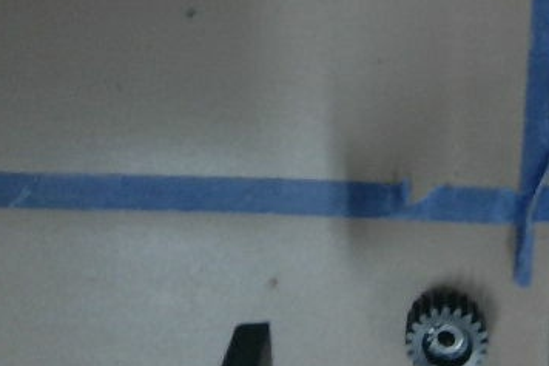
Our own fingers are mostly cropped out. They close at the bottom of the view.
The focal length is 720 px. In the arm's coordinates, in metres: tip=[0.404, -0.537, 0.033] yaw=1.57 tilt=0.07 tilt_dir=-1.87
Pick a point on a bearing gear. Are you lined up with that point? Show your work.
Bearing gear: pixel (447, 326)
Spot straight below the gripper: (408, 297)
Offset right in the image ≈ 0.011 m
Offset up in the image ≈ -0.006 m
Image right, in the arm's axes = (cos(yaw), sin(yaw)) = (cos(1.57), sin(1.57)) = (0.001, 1.000)
Image up, in the arm's axes = (-sin(yaw), cos(yaw)) = (-1.000, 0.001)
Move = offset right × image right + offset up × image up = 0.011 × (0.001, 1.000) + (-0.006) × (-1.000, 0.001) = (0.006, 0.011) m
New position = tip + move = (0.404, -0.537) + (0.006, 0.011) = (0.410, -0.526) m
Length of the move = √(0.006² + 0.011²) = 0.013 m
Lined up (within 0.02 m)? 0.013 < 0.02, so yes
